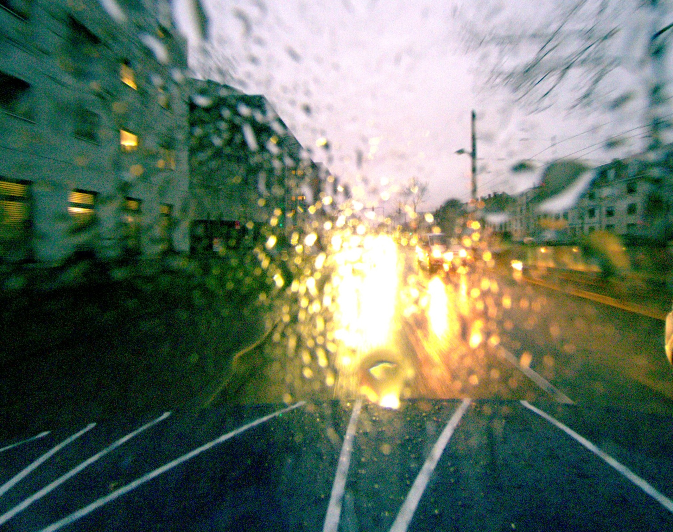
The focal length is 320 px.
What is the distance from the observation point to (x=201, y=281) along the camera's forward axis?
10.2 metres

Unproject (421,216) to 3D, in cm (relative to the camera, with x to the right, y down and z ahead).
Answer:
(1160, -669, 4162)

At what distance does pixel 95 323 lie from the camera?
596 centimetres

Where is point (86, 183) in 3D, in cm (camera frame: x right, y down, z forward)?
(-1051, -358, 1424)

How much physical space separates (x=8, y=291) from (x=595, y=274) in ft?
47.7

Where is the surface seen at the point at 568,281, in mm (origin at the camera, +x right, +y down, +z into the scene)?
(6481, 424, 8461)

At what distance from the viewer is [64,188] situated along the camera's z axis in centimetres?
1331

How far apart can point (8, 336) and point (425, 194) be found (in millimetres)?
41744

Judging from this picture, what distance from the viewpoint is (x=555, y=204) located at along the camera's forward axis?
2445 inches

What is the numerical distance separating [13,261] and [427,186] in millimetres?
39320

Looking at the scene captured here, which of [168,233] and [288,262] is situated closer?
[288,262]

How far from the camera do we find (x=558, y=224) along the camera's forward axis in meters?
61.5

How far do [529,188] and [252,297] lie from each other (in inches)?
3239

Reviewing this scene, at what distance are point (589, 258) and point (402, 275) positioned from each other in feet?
20.2

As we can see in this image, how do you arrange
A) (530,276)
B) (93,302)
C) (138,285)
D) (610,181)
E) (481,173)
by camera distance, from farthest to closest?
(610,181), (481,173), (530,276), (138,285), (93,302)

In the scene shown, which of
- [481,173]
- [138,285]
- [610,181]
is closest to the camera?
[138,285]

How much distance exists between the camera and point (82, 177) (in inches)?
552

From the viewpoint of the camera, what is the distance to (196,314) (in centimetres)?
694

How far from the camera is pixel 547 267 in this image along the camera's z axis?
9.83m

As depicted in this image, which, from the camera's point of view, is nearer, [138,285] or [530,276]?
[138,285]

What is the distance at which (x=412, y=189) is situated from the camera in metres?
43.0

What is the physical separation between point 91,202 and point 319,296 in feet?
40.8

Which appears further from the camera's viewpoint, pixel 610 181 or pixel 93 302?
pixel 610 181
